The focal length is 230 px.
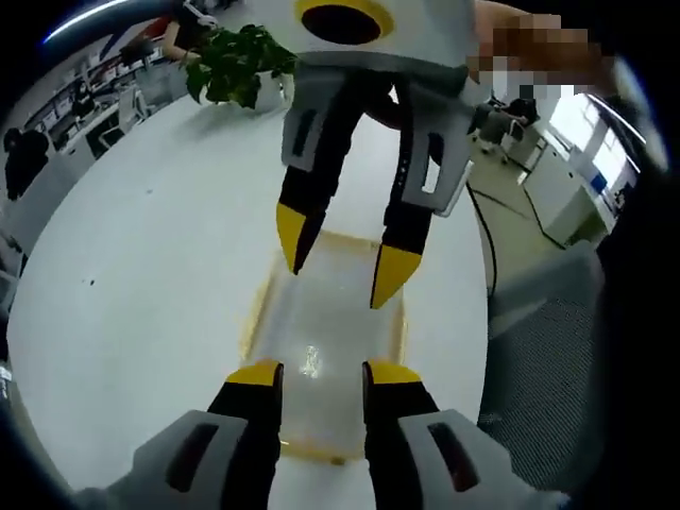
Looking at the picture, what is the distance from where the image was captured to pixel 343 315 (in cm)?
23.3

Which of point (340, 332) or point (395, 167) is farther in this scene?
point (395, 167)

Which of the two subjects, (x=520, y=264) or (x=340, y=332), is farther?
(x=520, y=264)

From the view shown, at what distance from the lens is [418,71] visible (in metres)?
0.070

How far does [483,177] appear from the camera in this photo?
181.3cm

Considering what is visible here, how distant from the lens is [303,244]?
14.1 cm

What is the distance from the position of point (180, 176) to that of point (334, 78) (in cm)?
39.7

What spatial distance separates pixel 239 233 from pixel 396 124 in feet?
0.760

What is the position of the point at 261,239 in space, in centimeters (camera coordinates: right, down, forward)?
(-9.2, -2.2, 27.6)

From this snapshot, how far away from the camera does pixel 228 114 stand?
0.505 meters

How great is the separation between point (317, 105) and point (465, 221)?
33.0cm

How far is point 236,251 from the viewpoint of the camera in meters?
0.264

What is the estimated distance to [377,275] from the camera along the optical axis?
0.121 metres

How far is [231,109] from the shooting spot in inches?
20.63

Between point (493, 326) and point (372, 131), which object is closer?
point (493, 326)

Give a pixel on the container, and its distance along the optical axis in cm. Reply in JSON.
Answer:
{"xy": [329, 330], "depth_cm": 22.2}

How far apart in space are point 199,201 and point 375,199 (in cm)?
28.1

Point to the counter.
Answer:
[138, 267]

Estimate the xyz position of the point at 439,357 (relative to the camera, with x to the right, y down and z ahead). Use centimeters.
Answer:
(11.6, 11.1, 21.1)
